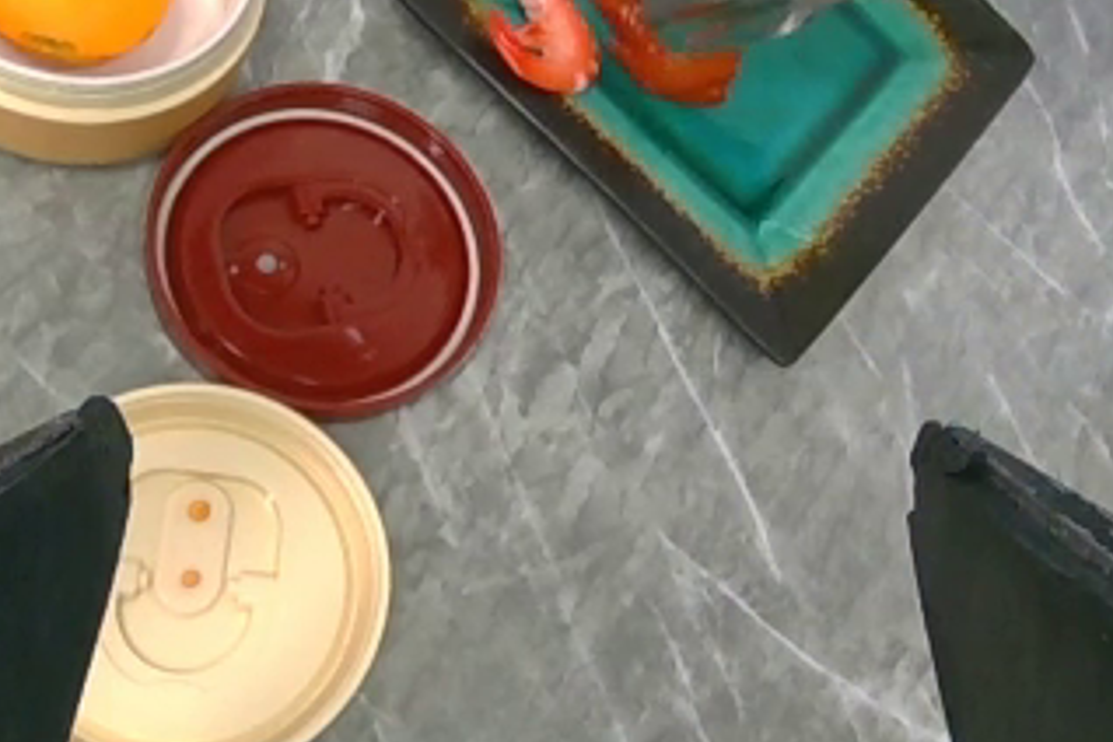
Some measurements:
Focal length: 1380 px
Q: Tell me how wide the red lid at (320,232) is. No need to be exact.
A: I'd estimate 117 millimetres.
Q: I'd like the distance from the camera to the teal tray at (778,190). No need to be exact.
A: 533 millimetres, roughly.
